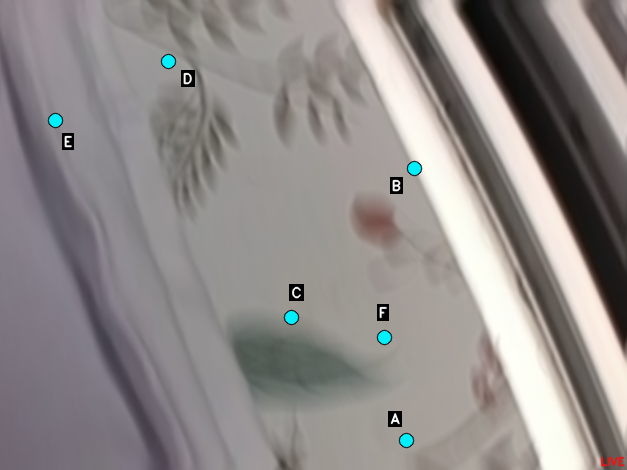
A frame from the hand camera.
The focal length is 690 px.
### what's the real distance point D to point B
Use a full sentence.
Measured in 3D, the distance from point D to point B is 6 centimetres.

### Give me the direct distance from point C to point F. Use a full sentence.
Measured point to point, point C and point F are 2 centimetres apart.

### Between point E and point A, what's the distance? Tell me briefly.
Straight-line distance, point E to point A: 9 centimetres.

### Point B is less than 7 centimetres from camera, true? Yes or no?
no

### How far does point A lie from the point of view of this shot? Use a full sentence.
In camera coordinates, point A has a depth of 13 centimetres.

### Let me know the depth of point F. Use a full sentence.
The estimated depth of point F from the camera is 13 centimetres.

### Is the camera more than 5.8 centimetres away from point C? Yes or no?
yes

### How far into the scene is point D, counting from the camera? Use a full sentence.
Relative to the camera, point D sits at a depth of 14 centimetres.

